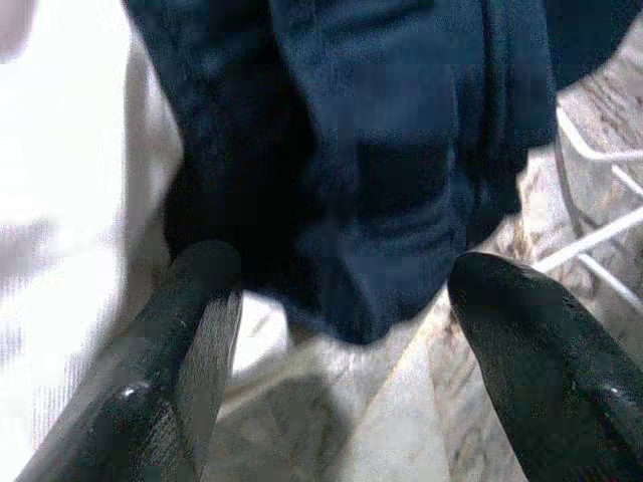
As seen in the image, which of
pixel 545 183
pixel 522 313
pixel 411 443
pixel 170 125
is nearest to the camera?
pixel 522 313

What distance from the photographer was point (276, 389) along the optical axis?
0.679m

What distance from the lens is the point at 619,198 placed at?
3.204ft

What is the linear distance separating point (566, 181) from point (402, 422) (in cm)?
66.6

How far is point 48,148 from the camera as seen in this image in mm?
77

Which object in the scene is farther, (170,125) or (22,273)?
(170,125)

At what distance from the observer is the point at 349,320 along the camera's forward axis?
11.8 centimetres

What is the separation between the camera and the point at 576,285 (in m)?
0.888

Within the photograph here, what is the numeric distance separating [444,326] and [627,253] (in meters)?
0.522

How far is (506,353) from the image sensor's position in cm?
7.5

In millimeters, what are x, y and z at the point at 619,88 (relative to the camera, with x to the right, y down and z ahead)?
(779, -394, 1059)

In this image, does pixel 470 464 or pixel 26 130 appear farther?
pixel 470 464

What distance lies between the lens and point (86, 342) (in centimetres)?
7.2

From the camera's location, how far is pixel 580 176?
958 millimetres

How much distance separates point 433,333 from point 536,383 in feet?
2.452

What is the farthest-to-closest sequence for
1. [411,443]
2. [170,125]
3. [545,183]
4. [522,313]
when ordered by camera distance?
[545,183] → [411,443] → [170,125] → [522,313]

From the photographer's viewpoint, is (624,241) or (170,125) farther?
(624,241)

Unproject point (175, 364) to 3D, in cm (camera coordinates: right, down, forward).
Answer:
(-2.2, 1.8, 5.9)

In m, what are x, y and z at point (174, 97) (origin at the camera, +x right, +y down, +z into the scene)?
(-0.035, -0.034, 0.096)

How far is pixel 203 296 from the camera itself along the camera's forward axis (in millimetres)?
71

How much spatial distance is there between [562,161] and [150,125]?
1064 millimetres

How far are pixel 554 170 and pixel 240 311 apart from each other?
1020 millimetres
